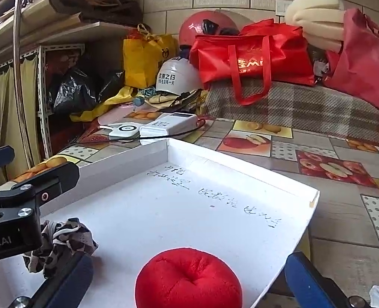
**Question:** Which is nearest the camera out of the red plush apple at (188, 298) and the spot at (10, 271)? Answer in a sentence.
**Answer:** Between the red plush apple at (188, 298) and the spot at (10, 271), the one that comes first in depth is the red plush apple at (188, 298).

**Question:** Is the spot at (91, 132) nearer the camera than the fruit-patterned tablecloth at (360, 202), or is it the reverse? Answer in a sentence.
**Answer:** Of the fruit-patterned tablecloth at (360, 202) and the spot at (91, 132), the one nearer the lens is the fruit-patterned tablecloth at (360, 202).

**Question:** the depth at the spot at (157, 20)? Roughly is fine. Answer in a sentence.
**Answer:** Looking through the camera, the spot at (157, 20) is about 106 cm away.

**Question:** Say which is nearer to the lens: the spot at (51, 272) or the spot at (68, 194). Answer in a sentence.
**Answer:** Looking at the spot at (51, 272) and the spot at (68, 194), what sits nearer the lens is the spot at (51, 272).

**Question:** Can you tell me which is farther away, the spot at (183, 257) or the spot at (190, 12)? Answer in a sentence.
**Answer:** Looking at the spot at (183, 257) and the spot at (190, 12), the one further back is the spot at (190, 12).

